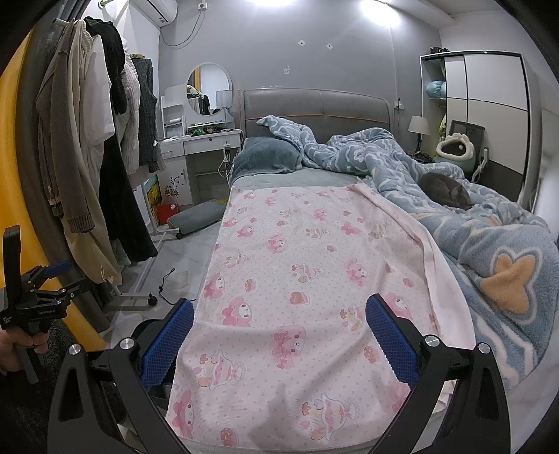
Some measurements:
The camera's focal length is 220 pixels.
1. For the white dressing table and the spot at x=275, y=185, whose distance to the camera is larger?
The white dressing table
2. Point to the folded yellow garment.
No folded yellow garment in this image
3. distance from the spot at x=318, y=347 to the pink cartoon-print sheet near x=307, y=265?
0.186 m
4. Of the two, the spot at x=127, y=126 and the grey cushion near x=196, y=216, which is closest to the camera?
The spot at x=127, y=126
